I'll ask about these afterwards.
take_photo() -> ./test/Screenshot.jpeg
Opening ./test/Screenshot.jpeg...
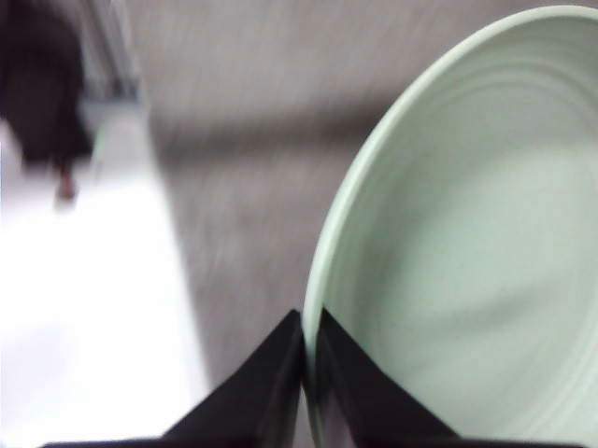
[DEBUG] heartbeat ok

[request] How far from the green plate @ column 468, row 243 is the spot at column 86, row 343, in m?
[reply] 0.281
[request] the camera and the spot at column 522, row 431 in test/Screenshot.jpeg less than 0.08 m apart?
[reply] No.
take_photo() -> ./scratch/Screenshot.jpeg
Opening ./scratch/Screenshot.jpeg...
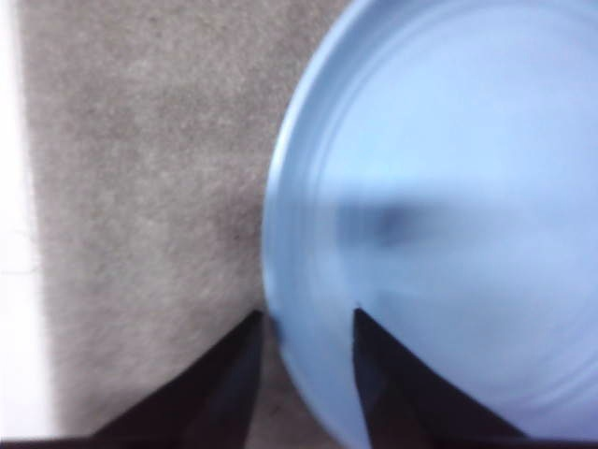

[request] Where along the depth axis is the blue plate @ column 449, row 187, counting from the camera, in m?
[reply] 0.150
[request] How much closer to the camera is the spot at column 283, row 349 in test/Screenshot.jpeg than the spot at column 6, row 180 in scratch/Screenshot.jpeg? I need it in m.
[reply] 0.027
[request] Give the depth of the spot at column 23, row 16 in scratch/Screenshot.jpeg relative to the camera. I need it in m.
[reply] 0.116
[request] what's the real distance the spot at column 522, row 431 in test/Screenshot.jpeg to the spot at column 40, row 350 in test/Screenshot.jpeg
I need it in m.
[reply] 0.304
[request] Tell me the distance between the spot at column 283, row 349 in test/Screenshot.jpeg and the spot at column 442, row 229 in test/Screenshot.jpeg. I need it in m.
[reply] 0.075
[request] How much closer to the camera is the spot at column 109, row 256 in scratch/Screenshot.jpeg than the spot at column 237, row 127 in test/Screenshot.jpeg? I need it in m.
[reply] 0.327
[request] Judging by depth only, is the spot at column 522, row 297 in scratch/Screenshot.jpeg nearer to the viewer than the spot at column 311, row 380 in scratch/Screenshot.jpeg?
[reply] No.
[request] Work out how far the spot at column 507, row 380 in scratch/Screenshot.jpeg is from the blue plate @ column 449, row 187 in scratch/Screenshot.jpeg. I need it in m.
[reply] 0.080
